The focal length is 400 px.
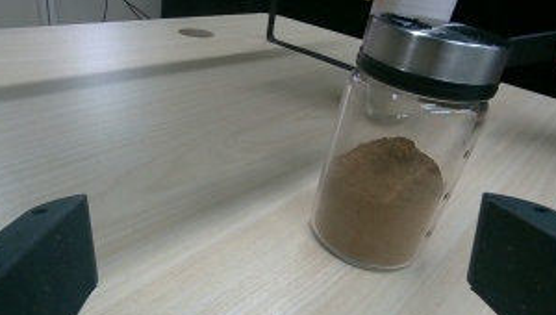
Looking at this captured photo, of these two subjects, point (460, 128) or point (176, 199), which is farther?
point (176, 199)

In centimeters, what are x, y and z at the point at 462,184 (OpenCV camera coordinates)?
(13.2, 2.0, 30.0)

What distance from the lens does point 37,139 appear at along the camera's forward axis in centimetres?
25.1

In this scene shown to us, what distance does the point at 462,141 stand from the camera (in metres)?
0.17

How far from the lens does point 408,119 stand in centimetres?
16.5

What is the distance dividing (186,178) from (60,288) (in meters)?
0.17

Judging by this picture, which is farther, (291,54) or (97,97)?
(291,54)

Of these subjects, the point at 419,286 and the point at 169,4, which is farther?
the point at 169,4

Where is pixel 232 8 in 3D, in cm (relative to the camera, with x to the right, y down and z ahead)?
(-17.2, -55.2, 151.3)

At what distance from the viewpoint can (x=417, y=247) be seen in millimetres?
200

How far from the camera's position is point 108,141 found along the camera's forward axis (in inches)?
10.41

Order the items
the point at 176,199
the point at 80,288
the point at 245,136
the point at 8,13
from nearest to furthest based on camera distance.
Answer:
the point at 80,288, the point at 176,199, the point at 245,136, the point at 8,13

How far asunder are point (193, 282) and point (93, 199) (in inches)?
3.14

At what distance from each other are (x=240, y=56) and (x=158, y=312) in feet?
1.29

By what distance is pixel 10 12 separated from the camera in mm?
1387

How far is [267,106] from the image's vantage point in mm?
370

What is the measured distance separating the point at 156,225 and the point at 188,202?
25 mm

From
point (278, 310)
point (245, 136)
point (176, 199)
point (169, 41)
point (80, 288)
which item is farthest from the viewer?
point (169, 41)

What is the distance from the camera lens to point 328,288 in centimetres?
18.3

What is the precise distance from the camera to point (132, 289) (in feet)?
0.53

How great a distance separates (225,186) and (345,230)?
0.271 feet

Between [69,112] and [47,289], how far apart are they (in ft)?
0.85

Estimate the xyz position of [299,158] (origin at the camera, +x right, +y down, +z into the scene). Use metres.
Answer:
(0.015, 0.001, 0.291)
